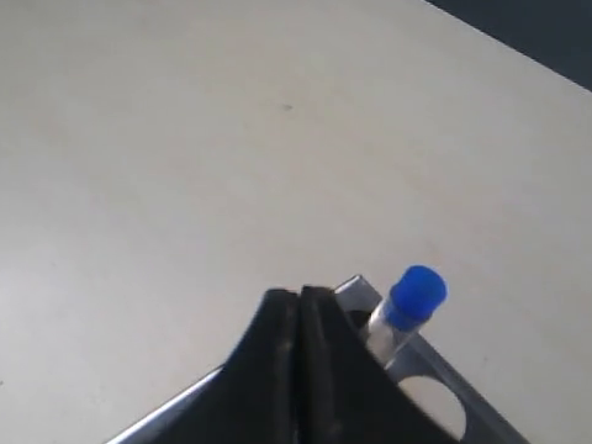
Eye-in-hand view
<question>what depth is the point at (248, 349) at</question>
<answer>Approximately 0.093 metres</answer>
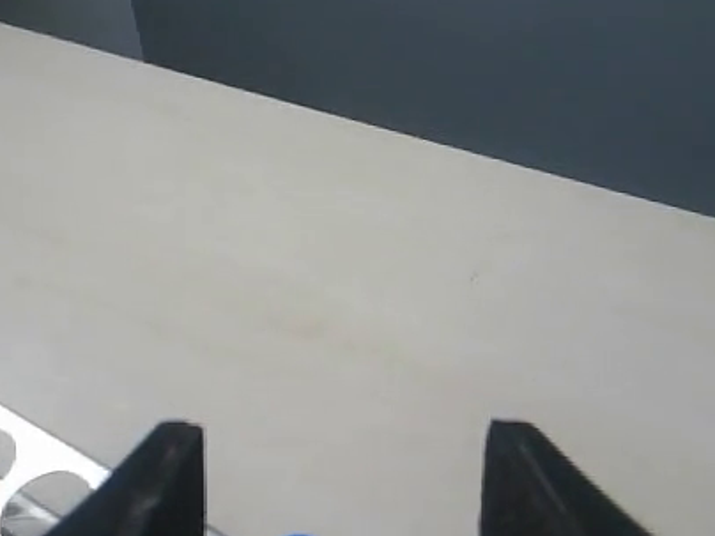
<question>what depth is the point at (128, 43) at</question>
<answer>Approximately 1.125 metres</answer>
